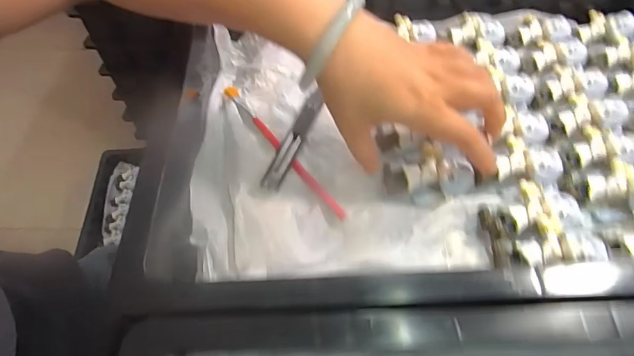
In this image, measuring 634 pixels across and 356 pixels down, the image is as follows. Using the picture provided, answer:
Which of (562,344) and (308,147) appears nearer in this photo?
(562,344)

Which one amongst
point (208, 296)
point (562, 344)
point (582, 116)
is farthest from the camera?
point (582, 116)

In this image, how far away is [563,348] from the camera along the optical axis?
25.2cm

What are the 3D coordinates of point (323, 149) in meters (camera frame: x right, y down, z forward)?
(0.005, -0.023, 0.321)

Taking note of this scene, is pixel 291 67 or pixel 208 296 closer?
pixel 208 296

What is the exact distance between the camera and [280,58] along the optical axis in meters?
0.37

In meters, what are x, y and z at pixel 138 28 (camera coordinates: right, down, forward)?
(-0.406, -0.339, 0.902)

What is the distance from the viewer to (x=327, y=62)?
234mm

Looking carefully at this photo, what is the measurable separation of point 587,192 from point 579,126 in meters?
0.06

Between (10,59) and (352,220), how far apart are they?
6.030ft

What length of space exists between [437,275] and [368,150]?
104 millimetres

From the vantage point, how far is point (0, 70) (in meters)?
1.52

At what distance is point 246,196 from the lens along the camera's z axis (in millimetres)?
286

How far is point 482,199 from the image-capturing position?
0.934 feet

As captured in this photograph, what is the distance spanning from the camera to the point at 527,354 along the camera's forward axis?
252 mm

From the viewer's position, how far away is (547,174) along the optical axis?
0.28 meters

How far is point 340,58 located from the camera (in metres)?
0.23

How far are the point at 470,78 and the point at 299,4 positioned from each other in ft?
0.39

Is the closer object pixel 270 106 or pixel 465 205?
pixel 465 205

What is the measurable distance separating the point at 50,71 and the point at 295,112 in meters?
1.61

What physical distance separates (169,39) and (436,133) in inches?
33.20

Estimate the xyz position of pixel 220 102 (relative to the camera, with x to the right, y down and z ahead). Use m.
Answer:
(-0.087, -0.068, 0.358)

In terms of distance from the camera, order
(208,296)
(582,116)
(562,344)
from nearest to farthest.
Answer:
(208,296) → (562,344) → (582,116)
